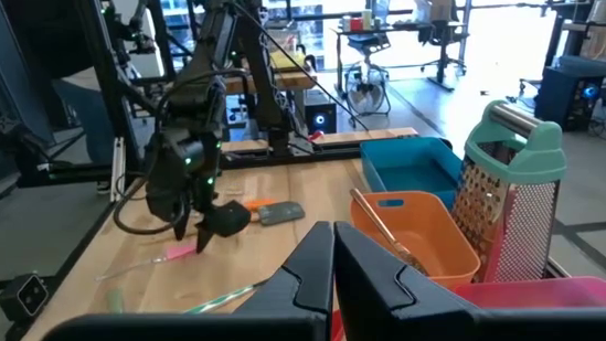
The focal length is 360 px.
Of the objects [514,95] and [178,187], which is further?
[514,95]

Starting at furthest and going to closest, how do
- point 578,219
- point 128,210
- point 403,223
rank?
point 578,219
point 128,210
point 403,223

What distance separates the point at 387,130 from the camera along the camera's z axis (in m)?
1.046

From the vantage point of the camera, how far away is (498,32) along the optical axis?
433.4 cm

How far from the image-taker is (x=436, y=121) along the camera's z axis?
3.368 m

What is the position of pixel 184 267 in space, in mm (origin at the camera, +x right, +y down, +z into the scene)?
(-190, 157, 575)

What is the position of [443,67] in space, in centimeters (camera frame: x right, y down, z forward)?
(173.3, -126.8, 446.0)

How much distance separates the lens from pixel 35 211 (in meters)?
2.451

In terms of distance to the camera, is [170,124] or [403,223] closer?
[170,124]

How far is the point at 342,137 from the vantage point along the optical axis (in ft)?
3.329

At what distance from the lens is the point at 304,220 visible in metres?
0.684

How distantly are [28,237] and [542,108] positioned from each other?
13.801 feet

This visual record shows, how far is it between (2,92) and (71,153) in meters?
0.683

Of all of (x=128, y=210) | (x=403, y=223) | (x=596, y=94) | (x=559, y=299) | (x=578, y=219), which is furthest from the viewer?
(x=596, y=94)

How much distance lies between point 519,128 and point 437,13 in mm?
3931

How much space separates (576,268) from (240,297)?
6.038ft

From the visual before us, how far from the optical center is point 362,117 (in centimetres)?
368.2

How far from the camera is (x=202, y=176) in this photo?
54.4 cm

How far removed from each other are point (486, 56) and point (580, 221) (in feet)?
10.098

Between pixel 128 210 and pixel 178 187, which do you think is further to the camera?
pixel 128 210

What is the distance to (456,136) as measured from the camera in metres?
3.037

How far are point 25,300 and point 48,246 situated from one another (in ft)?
6.451

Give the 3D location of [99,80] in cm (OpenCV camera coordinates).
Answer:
(-43.6, -19.4, 77.3)
